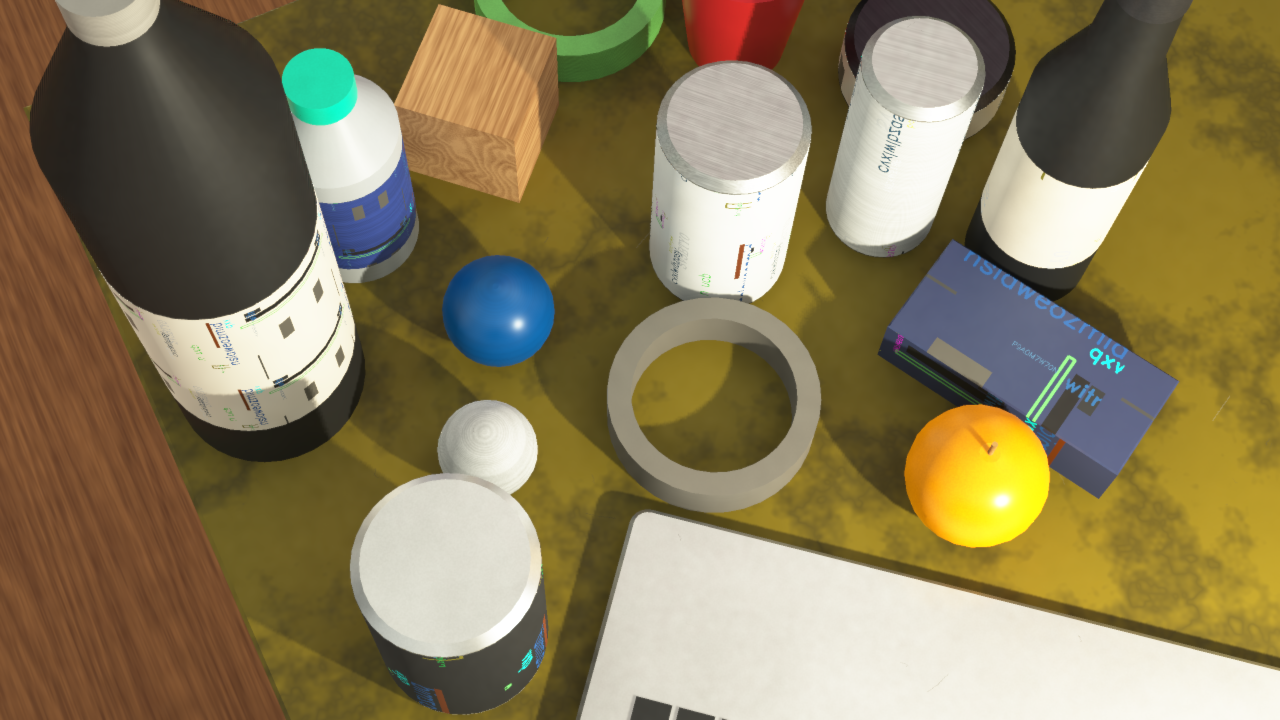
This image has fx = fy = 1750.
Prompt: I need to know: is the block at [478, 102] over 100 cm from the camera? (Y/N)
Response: N

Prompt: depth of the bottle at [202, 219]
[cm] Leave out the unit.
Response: 59.7

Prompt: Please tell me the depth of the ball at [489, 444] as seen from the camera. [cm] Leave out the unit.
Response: 76.3

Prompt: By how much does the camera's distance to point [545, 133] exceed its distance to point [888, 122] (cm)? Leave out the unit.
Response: 13.0

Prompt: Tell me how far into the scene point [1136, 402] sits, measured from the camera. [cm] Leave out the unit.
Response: 78.9

